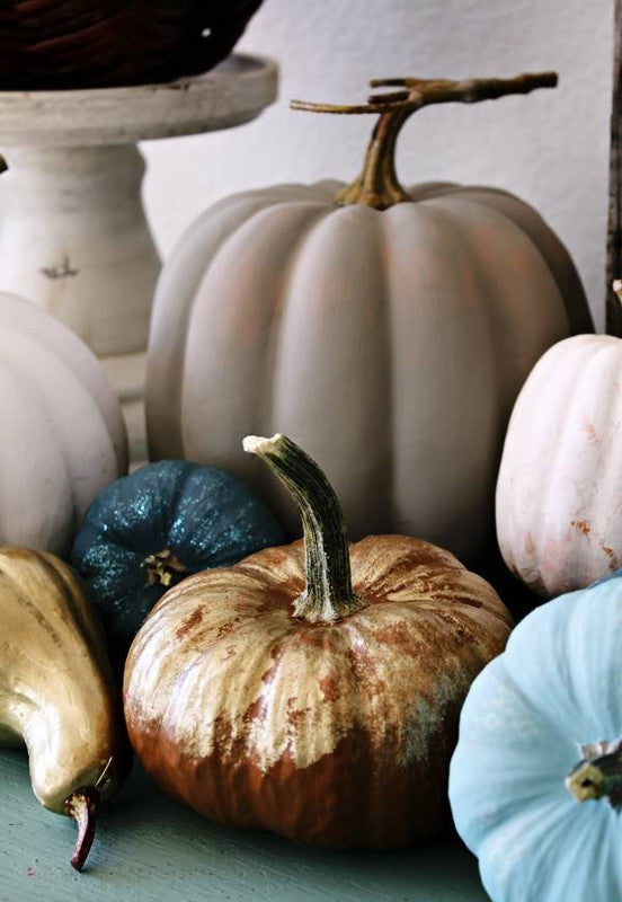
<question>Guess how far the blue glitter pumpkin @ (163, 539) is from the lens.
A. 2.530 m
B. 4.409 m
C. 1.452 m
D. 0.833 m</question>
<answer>D</answer>
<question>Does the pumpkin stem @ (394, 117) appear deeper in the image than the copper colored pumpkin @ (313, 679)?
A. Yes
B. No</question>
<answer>A</answer>
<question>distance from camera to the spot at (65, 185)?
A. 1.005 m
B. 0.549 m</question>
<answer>A</answer>
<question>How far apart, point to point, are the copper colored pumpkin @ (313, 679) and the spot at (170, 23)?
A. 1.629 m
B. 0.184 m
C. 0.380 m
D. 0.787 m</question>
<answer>C</answer>
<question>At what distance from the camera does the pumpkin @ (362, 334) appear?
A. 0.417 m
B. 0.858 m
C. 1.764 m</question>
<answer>B</answer>
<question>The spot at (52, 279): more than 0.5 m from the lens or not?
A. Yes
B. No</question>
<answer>A</answer>
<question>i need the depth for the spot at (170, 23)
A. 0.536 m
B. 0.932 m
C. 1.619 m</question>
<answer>B</answer>
